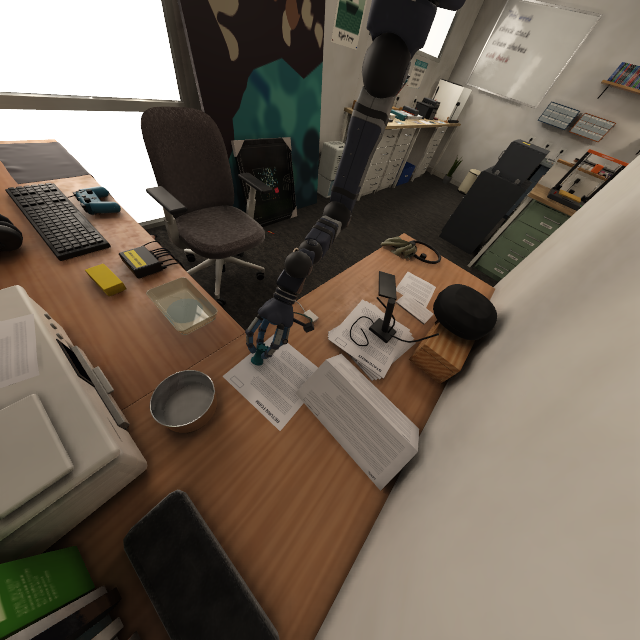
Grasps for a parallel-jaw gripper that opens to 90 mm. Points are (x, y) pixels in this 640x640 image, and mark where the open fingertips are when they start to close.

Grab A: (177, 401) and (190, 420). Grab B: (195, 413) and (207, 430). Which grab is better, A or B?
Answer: B

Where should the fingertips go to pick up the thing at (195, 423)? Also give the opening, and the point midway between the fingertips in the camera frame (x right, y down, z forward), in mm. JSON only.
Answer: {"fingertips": [[189, 414], [206, 432]], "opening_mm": 55, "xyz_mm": [-266, 226, 498]}

